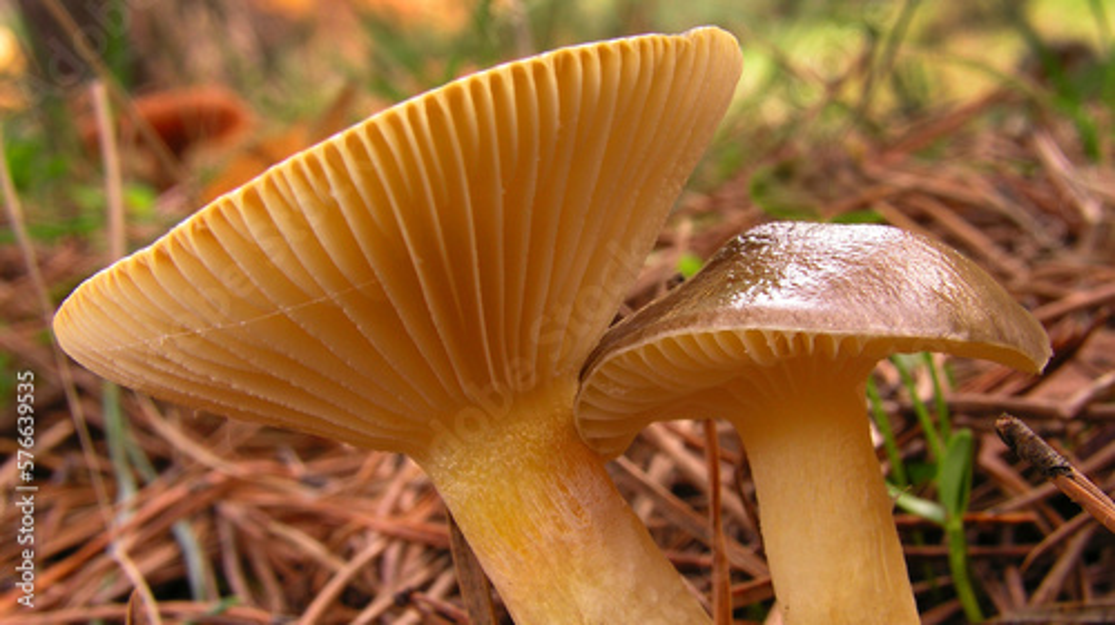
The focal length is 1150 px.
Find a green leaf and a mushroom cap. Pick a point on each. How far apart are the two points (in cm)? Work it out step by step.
Green leaf: at (957, 474), depth ≈ 10.2 cm
Mushroom cap: at (415, 251), depth ≈ 8.4 cm
Gap across the image ≈ 4.9 cm
Depth gap = 10.2 - 8.4 = 1.8 cm
Straight-line distance = √(gap across the image² + depth gap²) = √(4.9² + 1.8²) = 5.2 cm
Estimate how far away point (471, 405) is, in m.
0.098
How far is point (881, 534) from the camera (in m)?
0.095
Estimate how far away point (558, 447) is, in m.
0.099
